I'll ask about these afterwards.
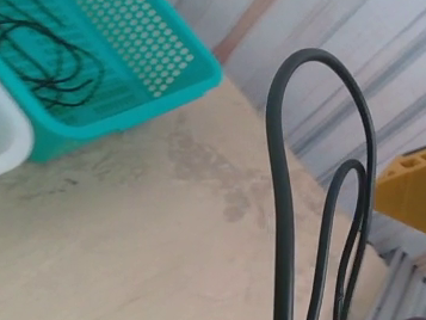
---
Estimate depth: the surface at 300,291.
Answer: 0.600m
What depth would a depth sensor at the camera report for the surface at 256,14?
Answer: 0.801m
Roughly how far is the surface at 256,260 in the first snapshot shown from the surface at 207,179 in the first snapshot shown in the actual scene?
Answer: 0.123m
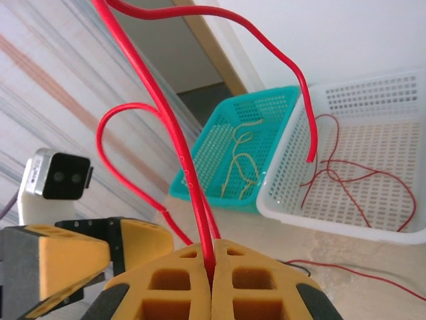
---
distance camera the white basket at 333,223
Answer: 0.379m
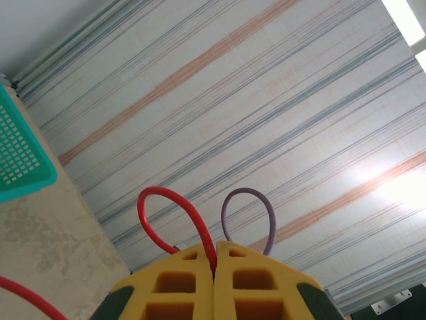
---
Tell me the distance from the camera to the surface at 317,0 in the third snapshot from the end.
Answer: 0.734m
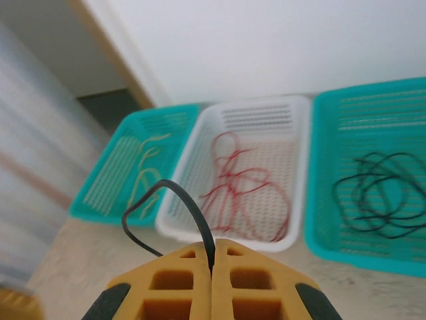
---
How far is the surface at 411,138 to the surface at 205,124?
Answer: 0.440m
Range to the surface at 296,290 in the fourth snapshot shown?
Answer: 0.061m
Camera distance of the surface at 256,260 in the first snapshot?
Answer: 0.589m
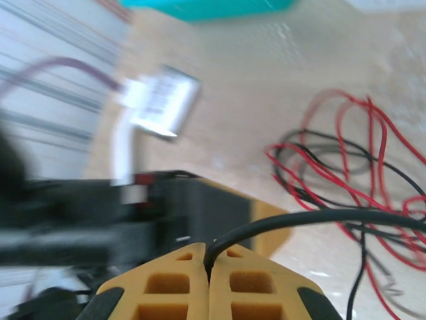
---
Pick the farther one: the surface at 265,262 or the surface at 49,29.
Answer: The surface at 49,29
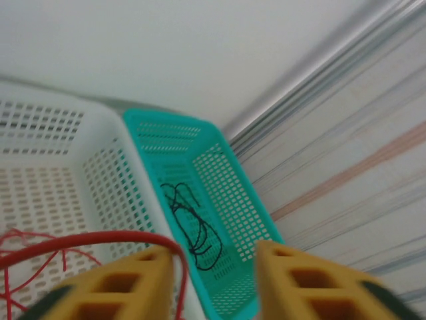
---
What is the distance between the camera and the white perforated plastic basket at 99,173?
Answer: 0.382m
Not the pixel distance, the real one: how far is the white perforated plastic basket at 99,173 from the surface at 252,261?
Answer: 0.347m
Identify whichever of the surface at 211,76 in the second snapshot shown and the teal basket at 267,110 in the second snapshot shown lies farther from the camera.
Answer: The surface at 211,76 in the second snapshot shown
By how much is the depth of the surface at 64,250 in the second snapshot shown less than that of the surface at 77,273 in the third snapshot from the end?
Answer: 0.473m
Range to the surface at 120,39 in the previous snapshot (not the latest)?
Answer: 0.631m
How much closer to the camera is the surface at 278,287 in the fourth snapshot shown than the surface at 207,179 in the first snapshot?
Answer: 0.560m
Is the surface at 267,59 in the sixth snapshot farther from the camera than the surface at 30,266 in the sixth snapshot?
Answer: Yes
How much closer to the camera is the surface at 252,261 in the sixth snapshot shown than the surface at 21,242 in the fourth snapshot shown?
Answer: 0.193m
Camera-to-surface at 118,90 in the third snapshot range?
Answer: 0.745m
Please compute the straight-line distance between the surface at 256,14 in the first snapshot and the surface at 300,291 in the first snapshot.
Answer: 0.468m
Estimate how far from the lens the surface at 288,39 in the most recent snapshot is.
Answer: 0.593m
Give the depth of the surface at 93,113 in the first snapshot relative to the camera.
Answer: 0.578m
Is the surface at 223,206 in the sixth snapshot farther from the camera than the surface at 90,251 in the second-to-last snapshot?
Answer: Yes
